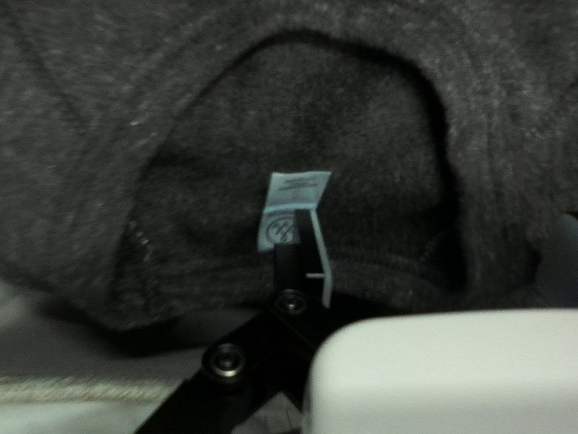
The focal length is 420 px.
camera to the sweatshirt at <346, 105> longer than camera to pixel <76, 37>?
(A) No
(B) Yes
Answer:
B
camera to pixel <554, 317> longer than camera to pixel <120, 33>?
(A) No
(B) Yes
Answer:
A
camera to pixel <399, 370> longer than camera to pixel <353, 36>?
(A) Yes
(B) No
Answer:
B
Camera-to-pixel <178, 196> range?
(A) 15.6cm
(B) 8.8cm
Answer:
A
